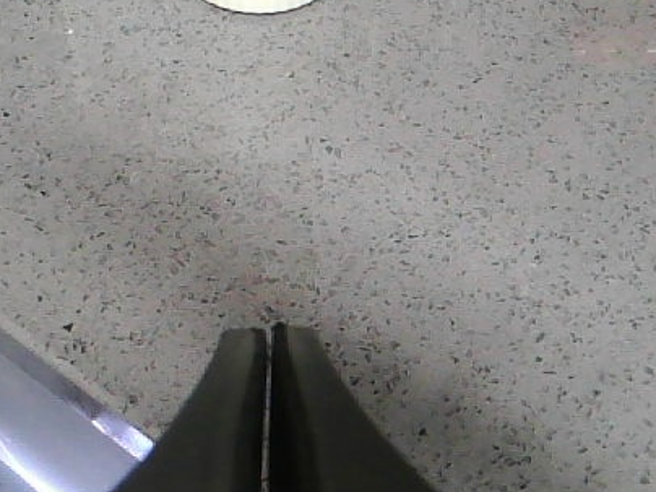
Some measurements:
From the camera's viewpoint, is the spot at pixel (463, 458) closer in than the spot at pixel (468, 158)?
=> Yes.
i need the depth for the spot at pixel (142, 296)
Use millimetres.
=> 252 millimetres.
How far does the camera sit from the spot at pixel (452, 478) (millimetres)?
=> 234 millimetres.
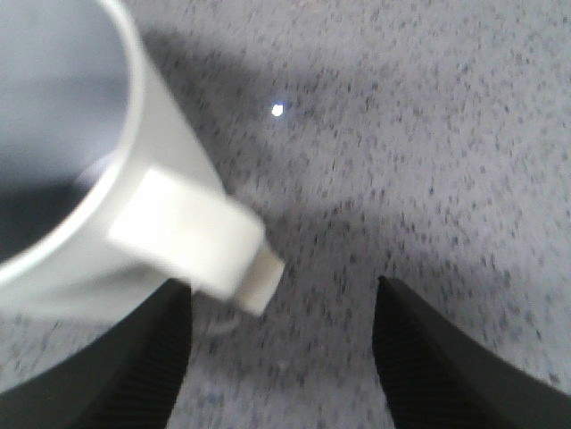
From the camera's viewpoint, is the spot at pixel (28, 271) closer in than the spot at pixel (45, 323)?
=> Yes.
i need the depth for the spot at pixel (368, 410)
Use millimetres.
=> 157 millimetres.
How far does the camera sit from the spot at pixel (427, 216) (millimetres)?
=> 178 millimetres.
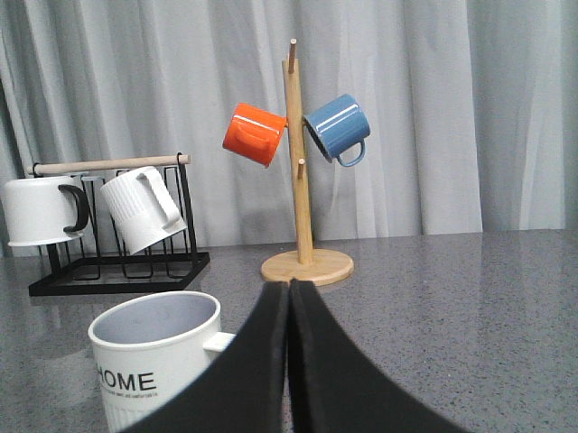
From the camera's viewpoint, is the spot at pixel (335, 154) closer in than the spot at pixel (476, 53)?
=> Yes.
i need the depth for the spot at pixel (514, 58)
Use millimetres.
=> 693 millimetres.
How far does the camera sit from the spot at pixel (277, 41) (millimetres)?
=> 743 millimetres.
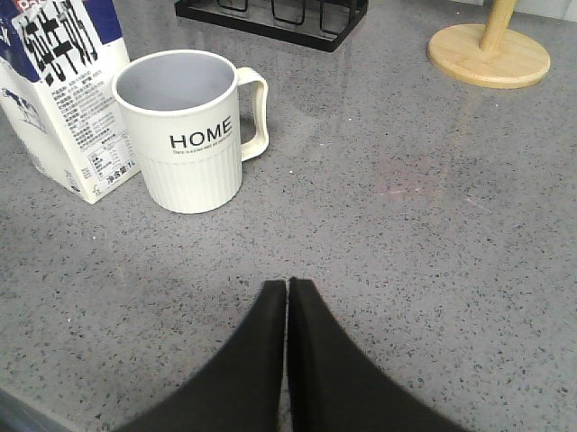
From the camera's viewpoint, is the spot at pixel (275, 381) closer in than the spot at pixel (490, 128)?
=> Yes.
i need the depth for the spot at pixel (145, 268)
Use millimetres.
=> 307 millimetres.
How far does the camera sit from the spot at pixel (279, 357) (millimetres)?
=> 81 millimetres.
